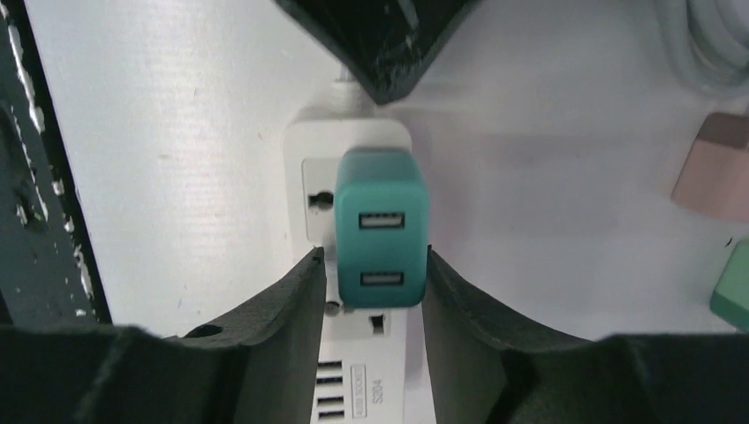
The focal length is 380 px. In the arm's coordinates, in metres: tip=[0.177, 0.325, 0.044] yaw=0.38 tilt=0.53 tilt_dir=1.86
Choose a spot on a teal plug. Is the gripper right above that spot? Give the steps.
Teal plug: at (381, 205)
Going straight down, the gripper lands at: (373, 255)
Gap right in the image ≈ 0.001 m
Gap up in the image ≈ 0.034 m
Image right, in the arm's axes = (cos(yaw), sin(yaw)) = (cos(0.38), sin(0.38)) = (0.929, 0.371)
Image up, in the arm's axes = (-sin(yaw), cos(yaw)) = (-0.371, 0.929)
Move = gap right * image right + gap up * image up = 0.001 * (0.929, 0.371) + 0.034 * (-0.371, 0.929) = (-0.012, 0.032) m
Target = tip + move = (0.177, 0.325) + (-0.012, 0.032) = (0.165, 0.357) m
Distance to move = sqrt((-0.012)^2 + 0.032^2) = 0.034 m
Lined up (within 0.02 m)? 0.034 >= 0.02, so no
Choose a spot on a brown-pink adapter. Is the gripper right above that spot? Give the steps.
Brown-pink adapter: at (711, 190)
Going straight down, the gripper lands at: (373, 255)
Gap right in the image ≈ 0.155 m
Gap up in the image ≈ 0.018 m
Image right, in the arm's axes = (cos(yaw), sin(yaw)) = (cos(0.38), sin(0.38)) = (0.929, 0.371)
Image up, in the arm's axes = (-sin(yaw), cos(yaw)) = (-0.371, 0.929)
Move = gap right * image right + gap up * image up = 0.155 * (0.929, 0.371) + 0.018 * (-0.371, 0.929) = (0.137, 0.074) m
Target = tip + move = (0.177, 0.325) + (0.137, 0.074) = (0.314, 0.399) m
Distance to move = sqrt(0.137^2 + 0.074^2) = 0.156 m
Lined up (within 0.02 m)? 0.156 >= 0.02, so no
